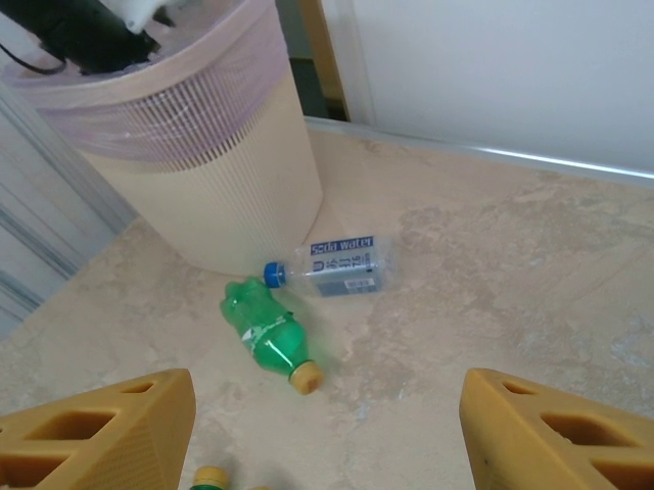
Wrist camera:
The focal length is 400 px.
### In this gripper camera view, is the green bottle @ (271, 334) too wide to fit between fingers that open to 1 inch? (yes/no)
Yes.

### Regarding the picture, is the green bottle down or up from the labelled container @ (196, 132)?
Down.

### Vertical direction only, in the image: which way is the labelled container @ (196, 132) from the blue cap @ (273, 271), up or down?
Up.

